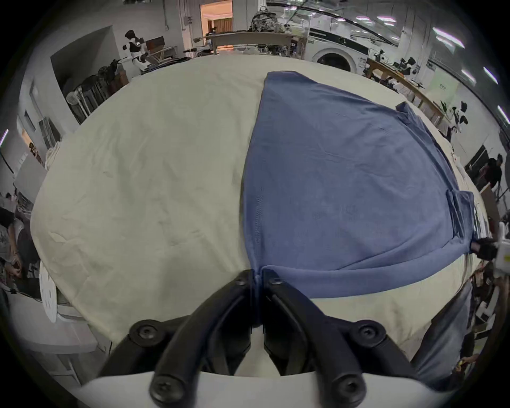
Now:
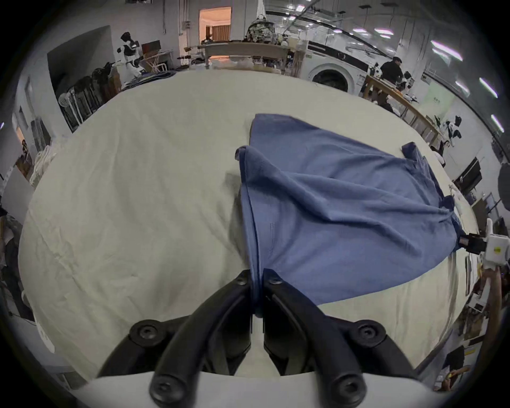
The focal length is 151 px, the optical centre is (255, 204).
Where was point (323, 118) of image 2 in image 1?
[322, 80]
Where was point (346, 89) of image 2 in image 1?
[348, 70]
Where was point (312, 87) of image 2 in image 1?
[314, 64]
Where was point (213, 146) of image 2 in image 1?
[238, 88]
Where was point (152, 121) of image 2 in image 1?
[183, 81]
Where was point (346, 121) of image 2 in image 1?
[343, 85]
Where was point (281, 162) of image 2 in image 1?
[289, 95]
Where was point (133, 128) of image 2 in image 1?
[166, 87]
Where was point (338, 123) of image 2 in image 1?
[336, 84]
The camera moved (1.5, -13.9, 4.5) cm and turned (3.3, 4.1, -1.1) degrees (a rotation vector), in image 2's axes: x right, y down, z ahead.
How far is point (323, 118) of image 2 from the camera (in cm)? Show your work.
Match in image 1: (322, 80)
Lens distortion: too large to triangulate
Estimated depth ≈ 33.1 cm
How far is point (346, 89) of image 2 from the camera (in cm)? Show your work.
Match in image 1: (348, 70)
Lens distortion: too large to triangulate
Estimated depth ≈ 95.2 cm
